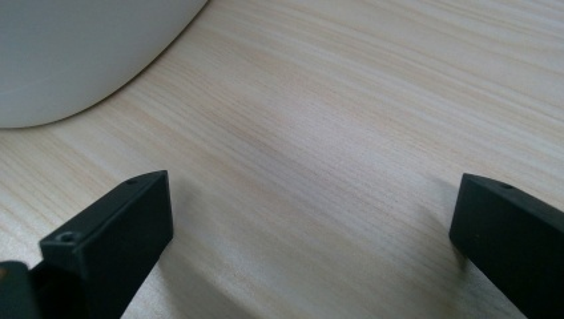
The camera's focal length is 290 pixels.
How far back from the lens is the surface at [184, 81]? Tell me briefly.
Maybe 13.7 cm.
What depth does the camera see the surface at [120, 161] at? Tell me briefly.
Depth: 12.1 cm.
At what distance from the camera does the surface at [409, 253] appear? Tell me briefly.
That's 10.2 cm.
